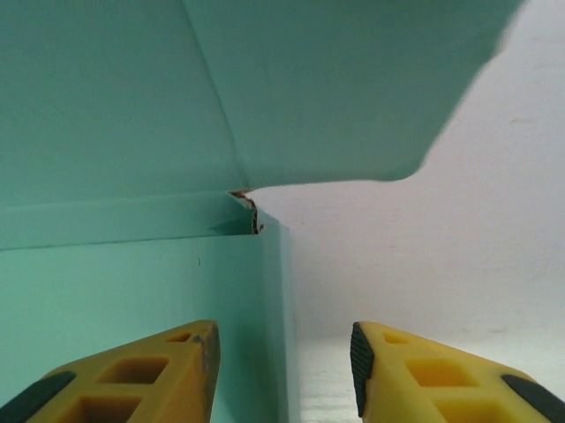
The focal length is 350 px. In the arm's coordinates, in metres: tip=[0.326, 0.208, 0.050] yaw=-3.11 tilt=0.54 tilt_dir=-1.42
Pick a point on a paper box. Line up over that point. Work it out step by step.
Paper box: at (132, 222)
Going straight down, the gripper lands at: (294, 312)
Offset right in the picture ≈ -0.062 m
Offset up in the picture ≈ 0.035 m
Picture right, in the arm's axes = (cos(yaw), sin(yaw)) = (cos(-3.11), sin(-3.11)) = (-1.000, -0.032)
Picture up, in the arm's axes = (-sin(yaw), cos(yaw)) = (0.032, -1.000)
Move = offset right * picture right + offset up * picture up = -0.062 * (-1.000, -0.032) + 0.035 * (0.032, -1.000) = (0.063, -0.033) m
New position = tip + move = (0.326, 0.208) + (0.063, -0.033) = (0.389, 0.175) m
Length of the move = sqrt(0.063^2 + (-0.033)^2) = 0.071 m
Lined up before the move (within 0.02 m)? 0.071 >= 0.02, so no
